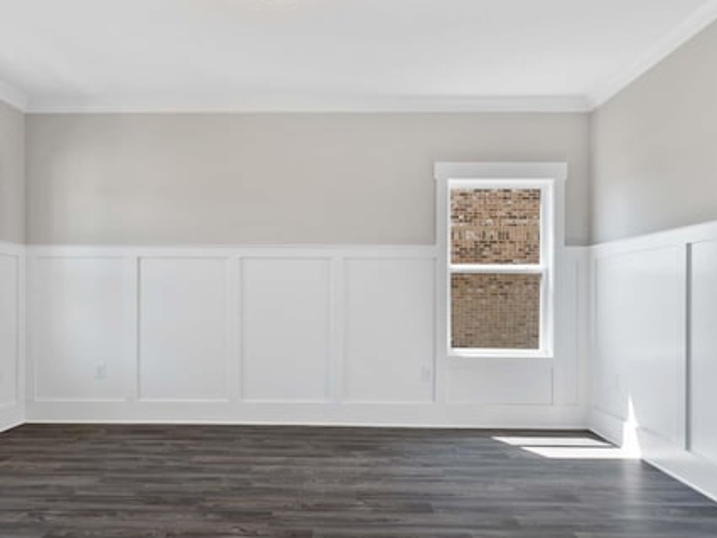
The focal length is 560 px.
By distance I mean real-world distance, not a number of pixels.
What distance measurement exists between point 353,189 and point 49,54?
7.60ft

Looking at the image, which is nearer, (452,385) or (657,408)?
(657,408)

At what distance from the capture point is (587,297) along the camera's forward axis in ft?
14.7

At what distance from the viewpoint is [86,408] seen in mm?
4382

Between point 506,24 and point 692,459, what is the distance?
2661mm

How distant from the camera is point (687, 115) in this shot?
3336 mm

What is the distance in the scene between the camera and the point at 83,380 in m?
4.40

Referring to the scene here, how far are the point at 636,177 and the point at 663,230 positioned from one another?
53 centimetres

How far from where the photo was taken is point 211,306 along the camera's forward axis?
176 inches

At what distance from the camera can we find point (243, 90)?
4371 millimetres

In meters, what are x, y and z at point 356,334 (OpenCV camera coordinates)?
(-0.02, 0.54, 4.47)

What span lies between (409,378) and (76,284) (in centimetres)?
281

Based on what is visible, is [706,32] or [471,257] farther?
[471,257]

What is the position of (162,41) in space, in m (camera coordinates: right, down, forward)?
(-1.22, -1.41, 3.51)

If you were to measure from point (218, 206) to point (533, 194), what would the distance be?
2579 mm

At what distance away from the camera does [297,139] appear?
4.56 meters

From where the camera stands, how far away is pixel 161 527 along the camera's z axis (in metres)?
2.39

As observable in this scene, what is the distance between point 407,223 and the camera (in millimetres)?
4538

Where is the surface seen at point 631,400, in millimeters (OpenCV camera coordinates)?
(1841, 895, 3780)

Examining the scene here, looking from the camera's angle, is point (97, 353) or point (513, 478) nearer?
point (513, 478)

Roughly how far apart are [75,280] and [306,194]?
201 cm
